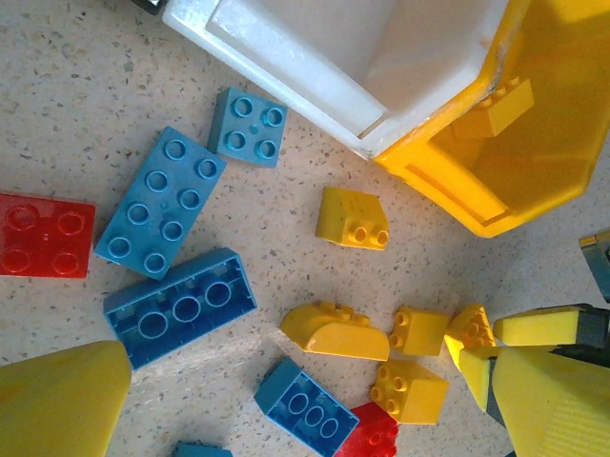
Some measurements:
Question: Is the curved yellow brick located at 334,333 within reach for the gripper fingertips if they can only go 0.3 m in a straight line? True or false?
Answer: true

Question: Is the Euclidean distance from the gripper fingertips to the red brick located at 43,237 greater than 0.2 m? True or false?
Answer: false

